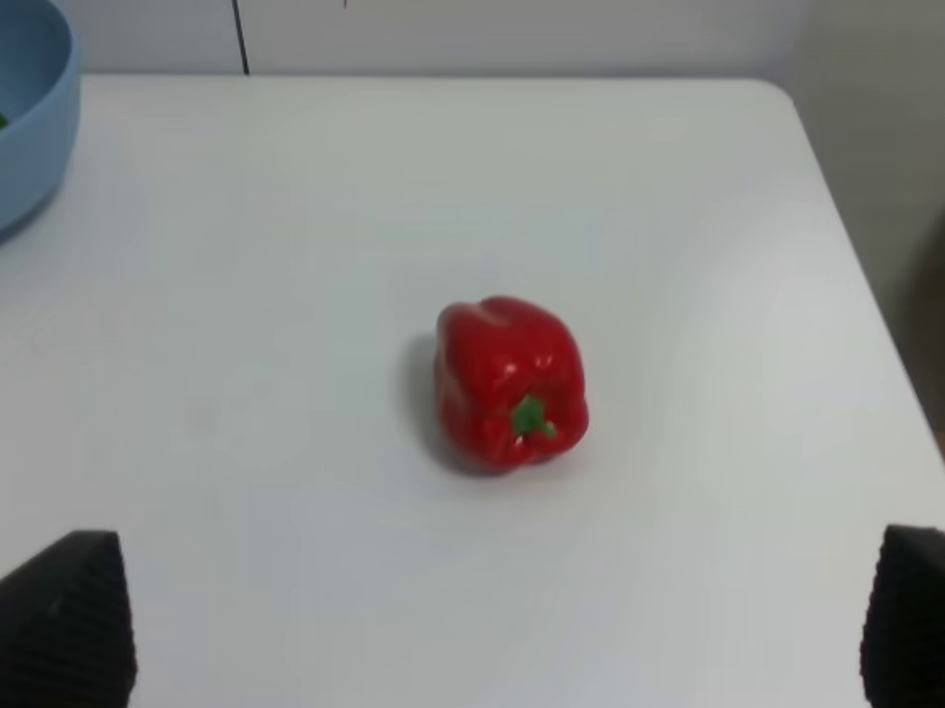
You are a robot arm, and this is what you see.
**Tell me whether the jaws would still fall short of the lobed red pepper @ (508,365) once pushed 80 cm along their axis. Answer in JSON.**
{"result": false}

